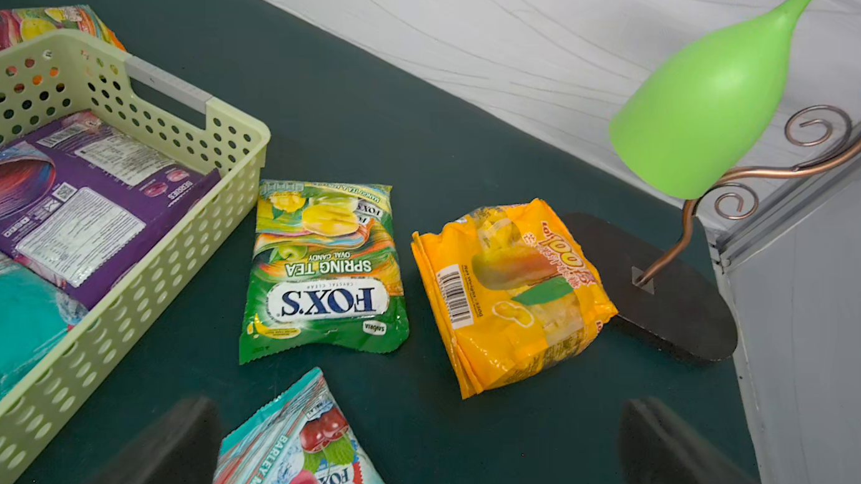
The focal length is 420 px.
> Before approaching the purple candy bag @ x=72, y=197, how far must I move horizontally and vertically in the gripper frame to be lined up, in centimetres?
left by 27.3 centimetres / down by 6.9 centimetres
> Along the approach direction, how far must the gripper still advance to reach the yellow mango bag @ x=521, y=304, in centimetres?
approximately 22.0 centimetres
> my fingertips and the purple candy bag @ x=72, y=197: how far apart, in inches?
approximately 14.3 inches
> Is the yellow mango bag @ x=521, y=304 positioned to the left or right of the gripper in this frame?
right
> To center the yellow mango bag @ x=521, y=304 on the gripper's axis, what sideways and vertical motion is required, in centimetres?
right by 9.1 centimetres / down by 15.9 centimetres
